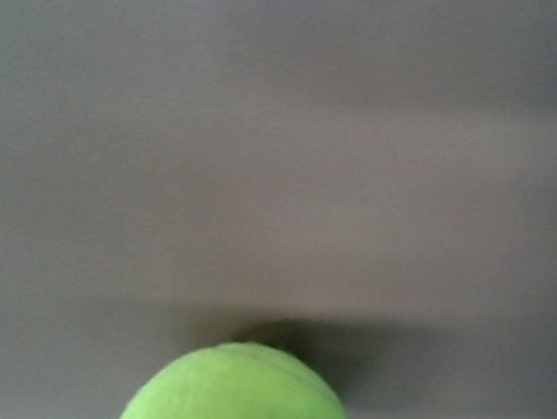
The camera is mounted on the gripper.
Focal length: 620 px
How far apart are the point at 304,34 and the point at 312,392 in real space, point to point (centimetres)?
8.5 centimeters
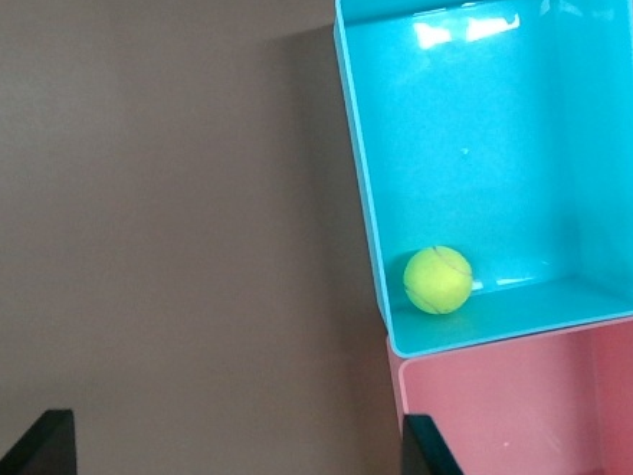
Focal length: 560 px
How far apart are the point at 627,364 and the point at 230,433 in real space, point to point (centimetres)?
40.8 centimeters
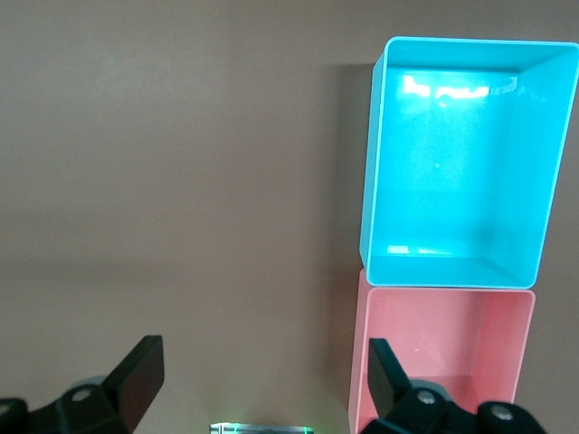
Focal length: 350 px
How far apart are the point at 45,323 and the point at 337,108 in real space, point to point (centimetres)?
61.5 centimeters
